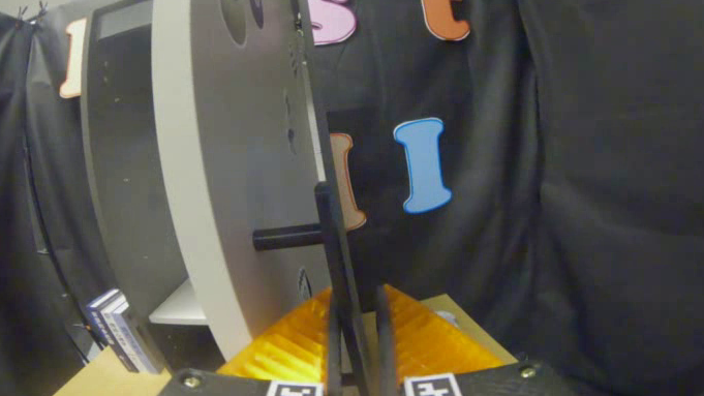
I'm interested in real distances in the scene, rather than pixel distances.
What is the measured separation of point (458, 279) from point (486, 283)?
11.9 centimetres

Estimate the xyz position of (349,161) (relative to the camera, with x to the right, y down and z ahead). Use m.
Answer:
(-0.006, -0.111, 0.907)

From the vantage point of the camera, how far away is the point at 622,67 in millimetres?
594

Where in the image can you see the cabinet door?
[212,123]

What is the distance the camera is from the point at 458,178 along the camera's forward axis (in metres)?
0.987

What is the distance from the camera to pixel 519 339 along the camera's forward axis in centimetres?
118.9

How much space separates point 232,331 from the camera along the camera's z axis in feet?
0.344

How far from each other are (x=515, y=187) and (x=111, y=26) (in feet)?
3.794

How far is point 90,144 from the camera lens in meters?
0.375

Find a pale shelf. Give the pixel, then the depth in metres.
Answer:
(179, 305), 0.511 metres

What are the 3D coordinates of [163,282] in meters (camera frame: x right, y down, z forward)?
(-0.346, 0.191, 0.545)

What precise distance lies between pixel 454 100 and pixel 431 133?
139 millimetres

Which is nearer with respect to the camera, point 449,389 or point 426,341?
point 449,389

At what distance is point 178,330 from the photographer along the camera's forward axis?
54.8cm

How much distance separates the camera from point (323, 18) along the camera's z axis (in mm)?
798

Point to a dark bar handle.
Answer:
[338, 259]

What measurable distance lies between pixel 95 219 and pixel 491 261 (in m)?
1.239

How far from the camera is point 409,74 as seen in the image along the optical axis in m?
0.887

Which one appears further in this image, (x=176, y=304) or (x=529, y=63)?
(x=529, y=63)

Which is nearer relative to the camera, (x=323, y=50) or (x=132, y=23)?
(x=132, y=23)
